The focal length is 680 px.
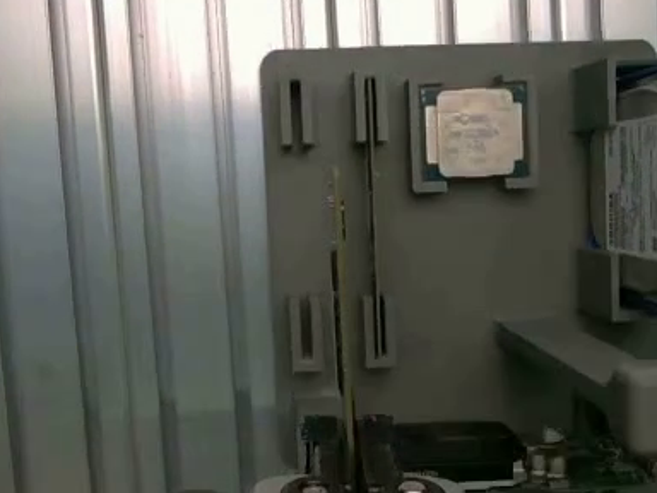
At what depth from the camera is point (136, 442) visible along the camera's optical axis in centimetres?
35.7

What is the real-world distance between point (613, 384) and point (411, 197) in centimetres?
14.6

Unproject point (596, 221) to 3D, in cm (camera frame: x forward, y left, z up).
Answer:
(34.3, -13.6, 1.3)

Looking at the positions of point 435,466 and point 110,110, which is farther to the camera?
point 110,110

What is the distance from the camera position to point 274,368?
35.6 cm

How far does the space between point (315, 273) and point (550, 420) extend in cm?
14.9

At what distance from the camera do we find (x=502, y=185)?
349 mm

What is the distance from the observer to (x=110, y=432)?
356 millimetres

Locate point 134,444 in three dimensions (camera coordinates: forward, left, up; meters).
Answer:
(0.357, 0.103, -0.105)

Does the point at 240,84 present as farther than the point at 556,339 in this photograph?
Yes

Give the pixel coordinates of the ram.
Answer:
(339, 310)

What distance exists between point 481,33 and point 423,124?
62 millimetres

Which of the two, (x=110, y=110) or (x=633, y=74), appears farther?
(x=110, y=110)

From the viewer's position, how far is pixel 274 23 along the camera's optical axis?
1.132 ft

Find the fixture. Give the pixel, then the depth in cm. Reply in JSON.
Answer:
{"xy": [457, 274], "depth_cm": 35.2}

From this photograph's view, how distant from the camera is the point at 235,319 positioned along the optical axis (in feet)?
1.166

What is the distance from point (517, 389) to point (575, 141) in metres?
0.134

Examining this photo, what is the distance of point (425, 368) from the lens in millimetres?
354

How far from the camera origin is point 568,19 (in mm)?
354
